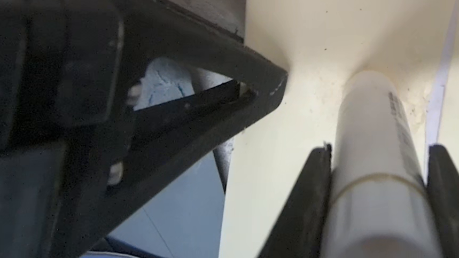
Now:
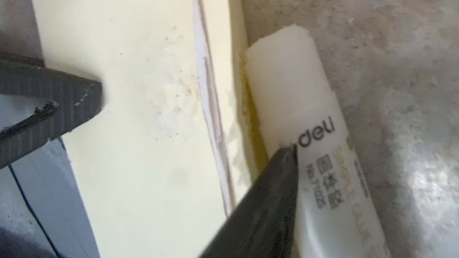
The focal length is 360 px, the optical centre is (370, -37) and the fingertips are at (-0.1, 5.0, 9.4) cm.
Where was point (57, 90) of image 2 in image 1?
[261, 77]
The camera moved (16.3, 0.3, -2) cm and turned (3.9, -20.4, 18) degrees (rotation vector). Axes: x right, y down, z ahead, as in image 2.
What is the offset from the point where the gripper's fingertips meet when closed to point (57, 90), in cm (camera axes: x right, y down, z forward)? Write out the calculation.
In image 1: (261, 77)
Lens distortion: small
Without the rotation = (261, 77) rotated by (-3.9, 20.4, -18) degrees = (433, 110)
Parallax in x = 433 - 57 = 376 px
Pixels from centre = 433 - 370 = 63 px
Depth = (focal length * move right - pixels from centre * move ahead) / parallax = (360 * 16.3 - 63 * (-2)) / 376 = (5868 - (-126)) / 376 = 5994 / 376 = 15.9 cm
Right of the camera ≈ -13.8 cm
Down from the camera ≈ 5.2 cm
Offset = (right, down, depth) - fingertips = (-13.8, 5.2, 15.9) - (-0.1, 5.0, 9.4) = (-13.7, 0.2, 6.5) cm
Would closing now pinch that exact spot? no
